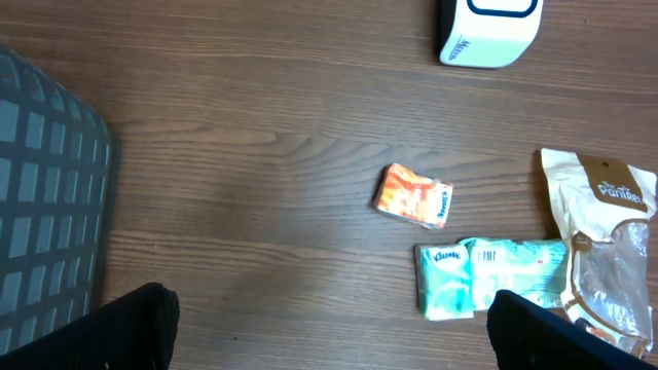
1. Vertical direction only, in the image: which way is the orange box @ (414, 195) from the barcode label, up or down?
up
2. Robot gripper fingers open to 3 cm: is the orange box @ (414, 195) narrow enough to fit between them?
no
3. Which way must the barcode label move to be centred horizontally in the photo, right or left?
left
